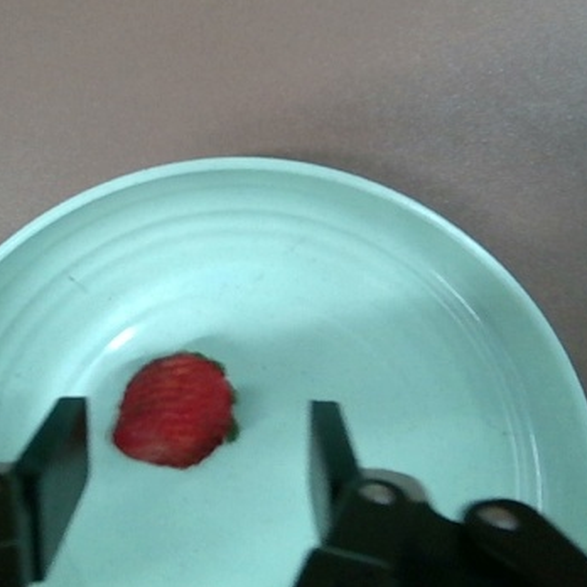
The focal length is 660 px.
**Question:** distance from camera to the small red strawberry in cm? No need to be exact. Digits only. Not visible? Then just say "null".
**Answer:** 17

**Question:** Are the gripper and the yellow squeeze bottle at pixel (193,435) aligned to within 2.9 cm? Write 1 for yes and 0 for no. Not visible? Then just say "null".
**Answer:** null

